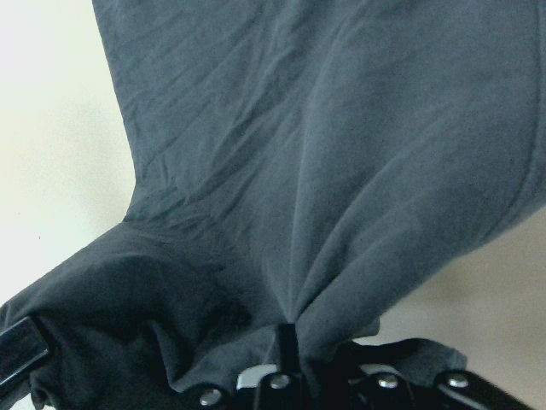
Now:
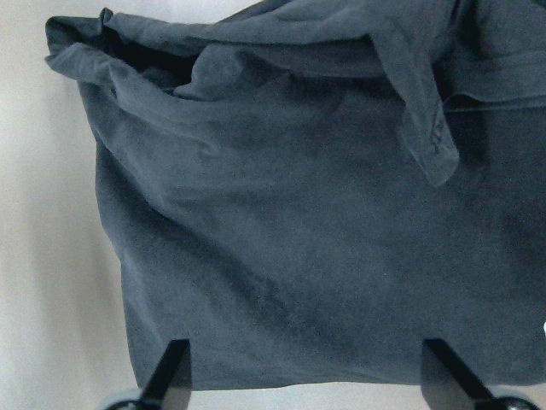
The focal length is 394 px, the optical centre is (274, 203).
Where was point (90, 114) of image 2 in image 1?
out of view
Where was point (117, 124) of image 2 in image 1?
out of view
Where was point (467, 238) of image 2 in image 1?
out of view
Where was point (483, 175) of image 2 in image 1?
out of view
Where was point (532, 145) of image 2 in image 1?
out of view
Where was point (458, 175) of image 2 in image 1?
out of view
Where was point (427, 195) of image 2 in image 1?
out of view
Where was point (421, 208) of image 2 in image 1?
out of view
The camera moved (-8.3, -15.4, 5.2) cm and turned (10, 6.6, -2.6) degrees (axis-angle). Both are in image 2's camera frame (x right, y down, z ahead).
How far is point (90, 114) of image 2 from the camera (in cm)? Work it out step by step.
Same point in image 1: out of view, so can't triangulate
Estimated depth: about 31.4 cm
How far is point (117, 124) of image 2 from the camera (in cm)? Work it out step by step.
Same point in image 1: out of view, so can't triangulate
Estimated depth: about 30.5 cm
